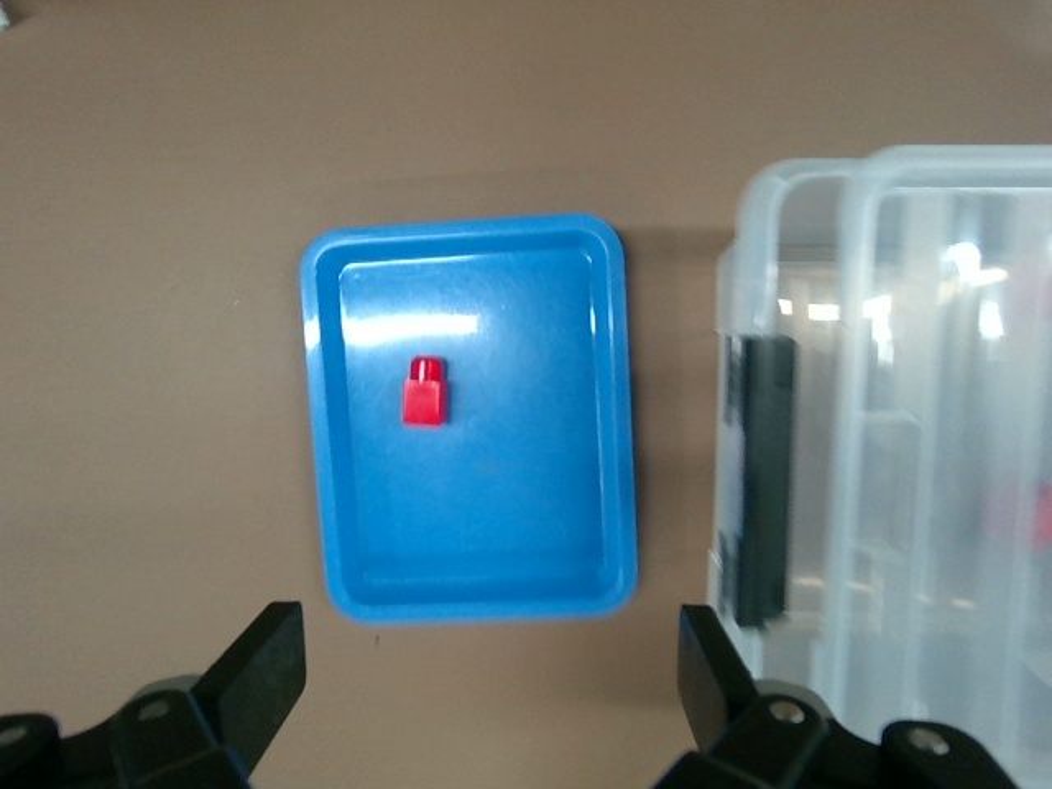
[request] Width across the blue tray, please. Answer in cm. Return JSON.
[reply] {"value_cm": 26.3}
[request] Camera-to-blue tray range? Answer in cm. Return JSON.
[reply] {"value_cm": 55.9}
